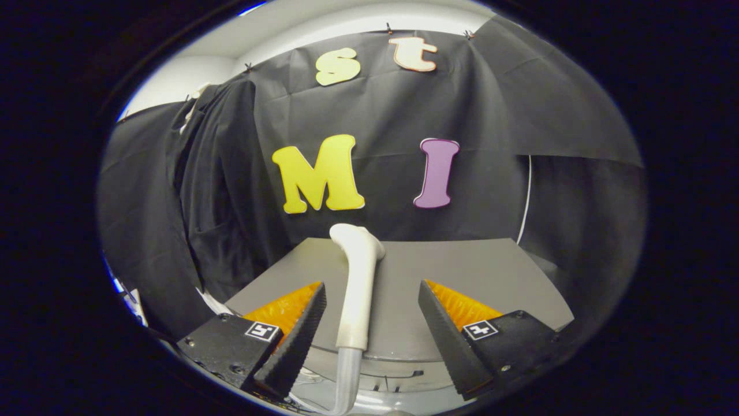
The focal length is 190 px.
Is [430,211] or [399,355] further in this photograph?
[430,211]

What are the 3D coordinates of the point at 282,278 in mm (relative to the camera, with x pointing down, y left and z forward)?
(132, 169, 303)

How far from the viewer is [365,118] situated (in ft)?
1.928

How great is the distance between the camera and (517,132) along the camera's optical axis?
436mm

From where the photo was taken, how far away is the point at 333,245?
428 millimetres

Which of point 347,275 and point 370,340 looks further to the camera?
point 347,275

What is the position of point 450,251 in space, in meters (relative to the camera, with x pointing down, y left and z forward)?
(0.085, -0.160, 0.368)

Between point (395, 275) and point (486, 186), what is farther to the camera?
point (486, 186)

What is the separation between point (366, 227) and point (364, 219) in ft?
0.119

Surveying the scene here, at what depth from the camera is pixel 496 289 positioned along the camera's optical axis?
229 mm

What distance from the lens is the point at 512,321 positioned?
63 millimetres

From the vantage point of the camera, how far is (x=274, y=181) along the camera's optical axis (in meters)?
0.680

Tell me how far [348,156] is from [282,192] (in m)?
0.317

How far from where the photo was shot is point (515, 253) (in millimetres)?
312

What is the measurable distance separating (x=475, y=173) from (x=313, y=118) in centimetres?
66.6

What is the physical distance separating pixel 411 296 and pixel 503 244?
0.276 m

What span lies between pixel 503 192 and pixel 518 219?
5.46 inches

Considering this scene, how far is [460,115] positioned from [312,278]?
0.751 m

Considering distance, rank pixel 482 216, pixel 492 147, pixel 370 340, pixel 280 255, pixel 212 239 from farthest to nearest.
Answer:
pixel 482 216, pixel 492 147, pixel 280 255, pixel 212 239, pixel 370 340

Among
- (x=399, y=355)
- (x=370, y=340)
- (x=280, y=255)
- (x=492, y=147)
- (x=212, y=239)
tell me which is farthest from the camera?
(x=492, y=147)

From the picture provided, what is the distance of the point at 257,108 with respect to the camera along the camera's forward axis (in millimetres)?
601

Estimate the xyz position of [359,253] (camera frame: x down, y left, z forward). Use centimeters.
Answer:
(6.6, 2.2, 28.2)

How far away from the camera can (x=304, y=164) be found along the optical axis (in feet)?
2.113
